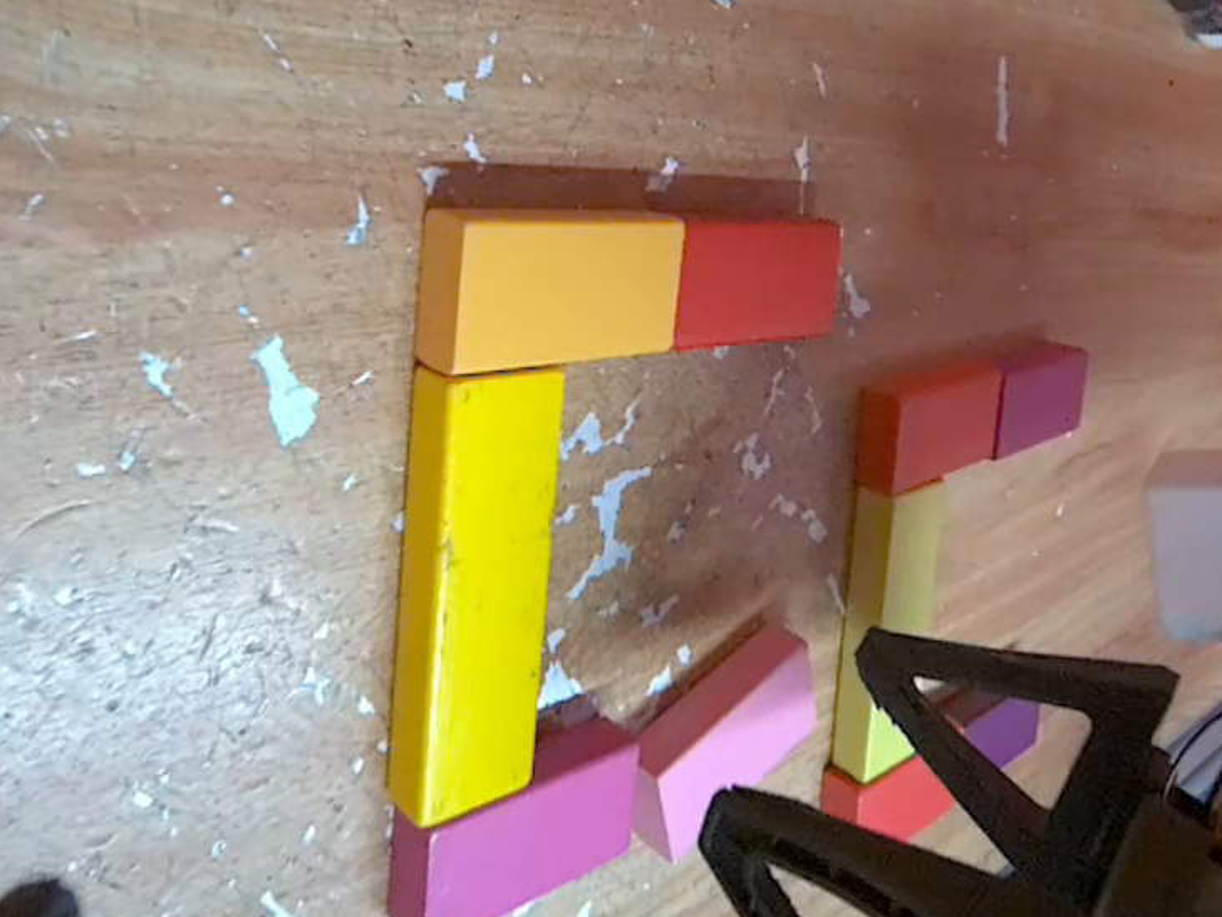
What would you say the width of the yellow block @ (486, 426) is, in cm? Reply in plain English.

It's about 3.2cm across.

length the yellow block @ (486, 426) please
Report lengths in cm. Reply in plain English.

9.0cm, roughly.

I need the width of the red block @ (755, 265). Report lengths in cm. Reply in plain English.

Around 2.9cm, I'd say.

How far off is the pink block @ (475, 865) from the red block @ (755, 265), in cm? Reply in plain English.

Looks like 14.3cm.

